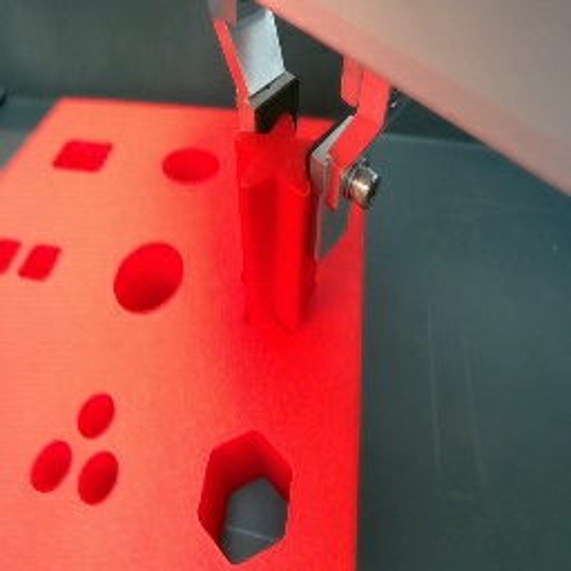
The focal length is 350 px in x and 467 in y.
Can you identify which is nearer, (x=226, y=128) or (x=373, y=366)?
(x=373, y=366)

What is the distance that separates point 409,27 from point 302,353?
0.365 feet

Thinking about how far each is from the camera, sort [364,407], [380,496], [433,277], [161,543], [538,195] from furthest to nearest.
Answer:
[538,195] > [433,277] > [364,407] > [380,496] > [161,543]

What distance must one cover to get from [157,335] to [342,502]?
0.098 m

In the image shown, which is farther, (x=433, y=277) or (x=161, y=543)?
(x=433, y=277)

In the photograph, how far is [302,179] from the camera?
0.117 meters

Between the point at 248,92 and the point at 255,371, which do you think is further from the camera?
the point at 255,371

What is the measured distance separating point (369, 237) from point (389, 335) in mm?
64

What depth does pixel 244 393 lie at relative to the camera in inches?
5.92

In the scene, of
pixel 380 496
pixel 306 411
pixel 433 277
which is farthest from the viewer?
pixel 433 277

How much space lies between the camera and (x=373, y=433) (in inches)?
7.51

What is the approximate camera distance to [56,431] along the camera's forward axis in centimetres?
14.4

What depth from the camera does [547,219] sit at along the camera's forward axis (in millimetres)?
265

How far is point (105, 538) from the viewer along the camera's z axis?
4.89 inches

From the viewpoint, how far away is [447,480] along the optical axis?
0.179 m

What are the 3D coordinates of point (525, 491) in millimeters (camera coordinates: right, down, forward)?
(125, 79, 176)

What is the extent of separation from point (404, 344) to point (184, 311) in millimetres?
134

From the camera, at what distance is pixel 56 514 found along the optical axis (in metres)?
0.129

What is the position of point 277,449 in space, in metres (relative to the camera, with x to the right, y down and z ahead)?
(-0.001, 0.049, 0.139)

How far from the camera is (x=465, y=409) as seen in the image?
196mm

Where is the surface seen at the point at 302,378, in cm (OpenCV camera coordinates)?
(1.0, 3.1, 15.3)

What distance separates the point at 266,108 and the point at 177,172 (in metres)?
0.127

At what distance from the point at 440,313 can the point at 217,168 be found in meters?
0.163
